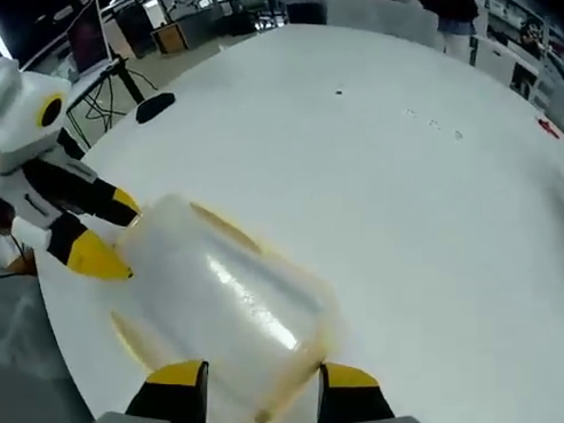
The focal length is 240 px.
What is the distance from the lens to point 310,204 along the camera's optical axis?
25.2 centimetres

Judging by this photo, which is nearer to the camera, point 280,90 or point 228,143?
point 228,143

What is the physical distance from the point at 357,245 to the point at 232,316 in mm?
132

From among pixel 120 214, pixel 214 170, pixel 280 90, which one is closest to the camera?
pixel 120 214

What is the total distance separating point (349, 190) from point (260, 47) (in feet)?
2.034

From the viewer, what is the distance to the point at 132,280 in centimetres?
23.0

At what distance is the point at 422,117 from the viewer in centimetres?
32.2

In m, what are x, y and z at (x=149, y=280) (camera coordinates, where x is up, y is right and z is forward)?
(-0.073, -0.145, 0.226)

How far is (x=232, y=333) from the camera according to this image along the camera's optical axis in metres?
0.185

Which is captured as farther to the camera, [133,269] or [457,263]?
[133,269]

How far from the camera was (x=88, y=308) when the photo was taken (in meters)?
0.216

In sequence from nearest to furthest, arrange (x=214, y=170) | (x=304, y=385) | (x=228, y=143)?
(x=304, y=385), (x=214, y=170), (x=228, y=143)

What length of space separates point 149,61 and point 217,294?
5.901 m

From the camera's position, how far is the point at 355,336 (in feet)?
0.561

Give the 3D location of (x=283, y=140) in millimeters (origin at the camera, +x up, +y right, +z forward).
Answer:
(98, 3, 319)

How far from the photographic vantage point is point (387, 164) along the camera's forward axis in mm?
270

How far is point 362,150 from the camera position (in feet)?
0.945

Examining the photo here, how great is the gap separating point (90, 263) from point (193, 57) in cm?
426.4

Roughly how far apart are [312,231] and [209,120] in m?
0.279

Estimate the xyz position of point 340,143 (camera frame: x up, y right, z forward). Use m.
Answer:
(0.090, 0.077, 0.300)

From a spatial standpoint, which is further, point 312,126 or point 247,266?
point 312,126

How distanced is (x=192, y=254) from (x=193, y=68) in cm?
64.3

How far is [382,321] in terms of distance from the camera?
0.571 ft
